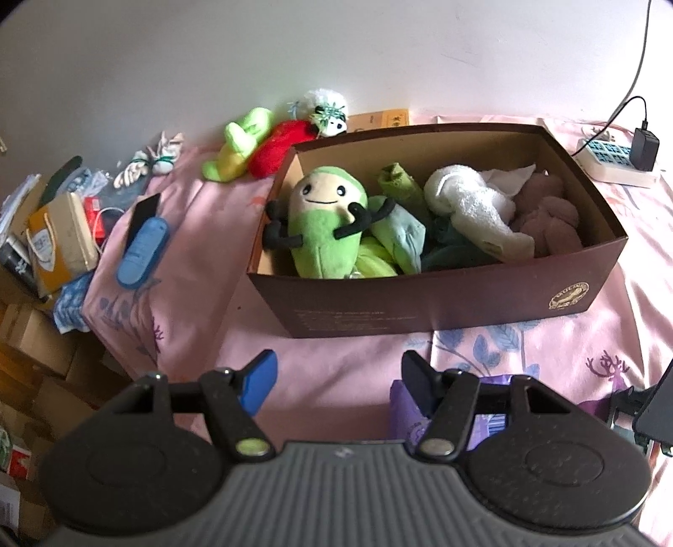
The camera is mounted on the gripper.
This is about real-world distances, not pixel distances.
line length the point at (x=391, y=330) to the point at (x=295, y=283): 10.9 cm
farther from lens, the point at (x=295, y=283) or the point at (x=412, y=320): The point at (x=412, y=320)
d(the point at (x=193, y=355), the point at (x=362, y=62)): 57.8 cm
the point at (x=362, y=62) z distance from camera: 49.6 cm
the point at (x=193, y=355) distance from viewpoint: 35.8 cm
